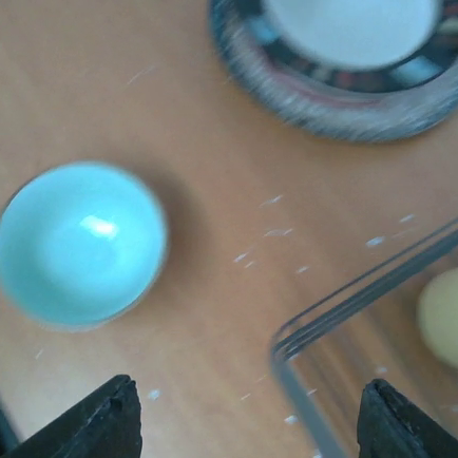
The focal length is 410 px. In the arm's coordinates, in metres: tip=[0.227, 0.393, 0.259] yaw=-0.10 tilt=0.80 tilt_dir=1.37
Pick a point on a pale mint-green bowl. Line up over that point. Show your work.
Pale mint-green bowl: pixel (79, 247)
Spot straight below the gripper: (225, 387)
Error right in the picture ≈ -0.116 m
Error up in the picture ≈ 0.106 m
Picture right, in the arm's axes = (cos(yaw), sin(yaw)) = (cos(-0.10), sin(-0.10)) = (0.995, -0.100)
Picture up, in the arm's axes = (-sin(yaw), cos(yaw)) = (0.100, 0.995)
Move = error right × picture right + error up × picture up = -0.116 × (0.995, -0.100) + 0.106 × (0.100, 0.995) = (-0.105, 0.117) m
Target = tip + move = (0.227, 0.393) + (-0.105, 0.117) = (0.122, 0.510) m
Distance to move = √((-0.105)² + 0.117²) = 0.157 m
Lined up before the move (within 0.02 m)? 0.157 ≥ 0.02, so no
